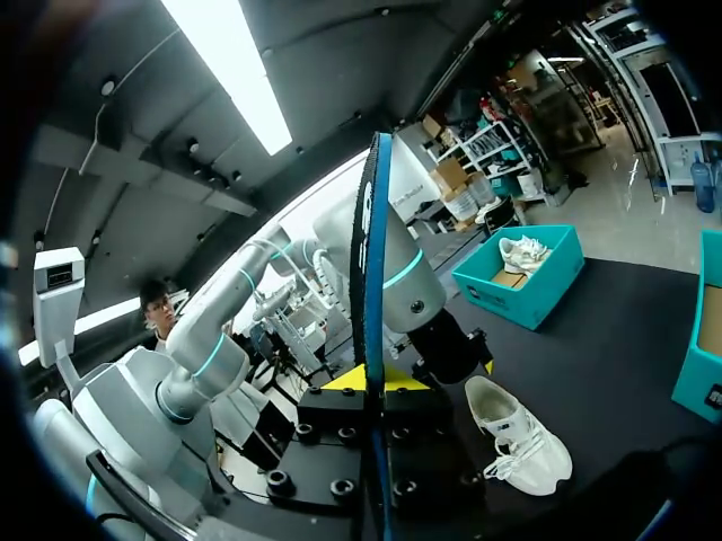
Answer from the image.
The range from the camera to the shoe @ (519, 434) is 26 centimeters.
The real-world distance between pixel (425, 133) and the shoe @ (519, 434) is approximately 572 centimeters.
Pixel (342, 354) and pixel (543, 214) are 309 centimeters apart.
